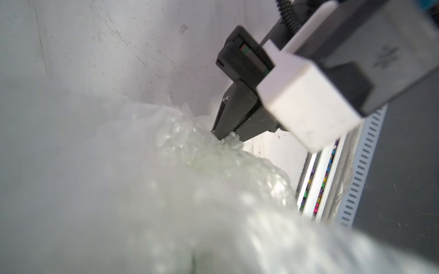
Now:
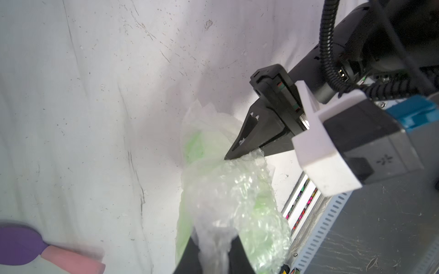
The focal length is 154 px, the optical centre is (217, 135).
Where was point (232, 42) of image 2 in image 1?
[208, 43]
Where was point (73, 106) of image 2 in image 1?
[38, 116]
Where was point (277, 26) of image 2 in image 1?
[250, 27]
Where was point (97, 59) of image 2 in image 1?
[68, 66]
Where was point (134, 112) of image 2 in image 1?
[107, 119]
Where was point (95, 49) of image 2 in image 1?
[66, 57]
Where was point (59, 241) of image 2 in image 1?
out of view
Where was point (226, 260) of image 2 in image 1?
moved
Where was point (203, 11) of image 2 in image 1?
[177, 17]
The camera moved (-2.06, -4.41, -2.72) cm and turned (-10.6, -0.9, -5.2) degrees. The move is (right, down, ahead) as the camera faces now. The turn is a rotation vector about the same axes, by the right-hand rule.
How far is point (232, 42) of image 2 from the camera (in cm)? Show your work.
Same point in image 1: (208, 43)
Lens distortion: small, but non-square pixels can throw off triangulation
Estimated depth ≈ 25.1 cm
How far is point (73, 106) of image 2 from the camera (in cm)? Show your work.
Same point in image 1: (38, 116)
Lens distortion: small
Corrected for the turn = (38, 116) rotated by (10.6, 0.9, 5.2) degrees = (39, 70)
Parallax in y = 70 - 106 = -36 px
Pixels from centre = 70 - 135 = -65 px
Depth = (focal length * move down - pixels from centre * move ahead) / parallax = (154 * (-4.41) - (-65) * (-2.72)) / (-36) = (-679.14 - 176.8) / (-36) = -855.94 / (-36) = 23.8 cm
